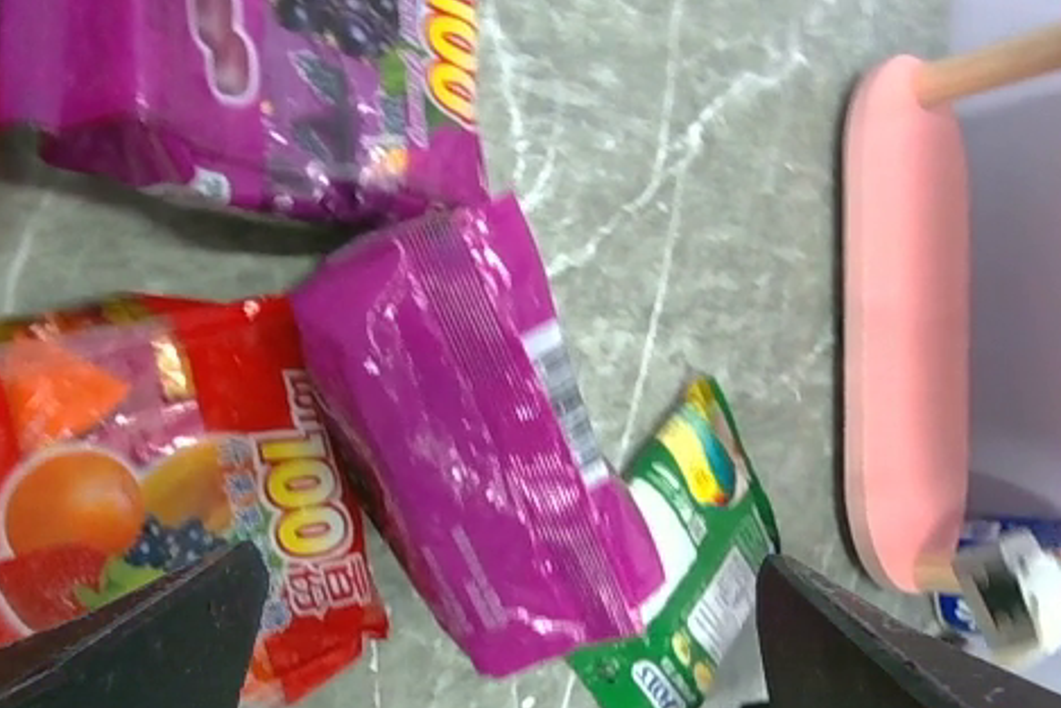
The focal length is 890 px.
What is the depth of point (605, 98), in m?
0.460
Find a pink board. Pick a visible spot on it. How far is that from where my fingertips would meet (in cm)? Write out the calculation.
Where the fingertips would meet: pixel (504, 568), depth ≈ 14.9 cm
Pink board: pixel (908, 206), depth ≈ 64.0 cm
Forward = object depth - fingertip depth = 64.0 - 14.9 = 49.1 cm
Right of the fingertips ≈ 27.4 cm
Down from the fingertips ≈ -20.4 cm
Total distance = sqrt(forward^2 + right^2 + down^2) = sqrt(49.1^2 + 27.4^2 + (-20.4)^2) = 59.8 cm
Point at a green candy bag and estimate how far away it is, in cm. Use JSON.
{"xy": [695, 489], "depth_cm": 48.2}
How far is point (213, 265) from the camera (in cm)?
32.1
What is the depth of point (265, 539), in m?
0.279
